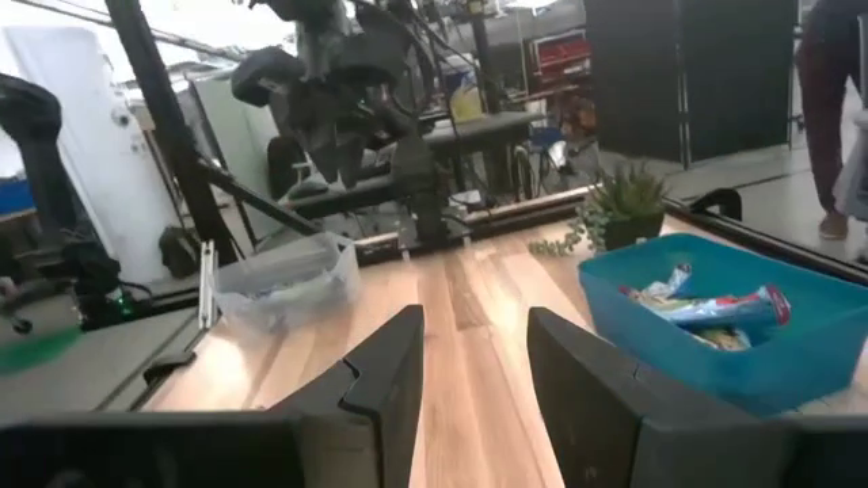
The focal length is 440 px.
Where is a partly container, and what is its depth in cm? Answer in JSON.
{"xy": [320, 279], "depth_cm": 60.8}
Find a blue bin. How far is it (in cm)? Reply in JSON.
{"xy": [773, 377], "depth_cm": 27.8}
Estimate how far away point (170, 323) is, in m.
0.739
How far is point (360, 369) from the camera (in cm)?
7.1
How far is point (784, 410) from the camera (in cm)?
29.4
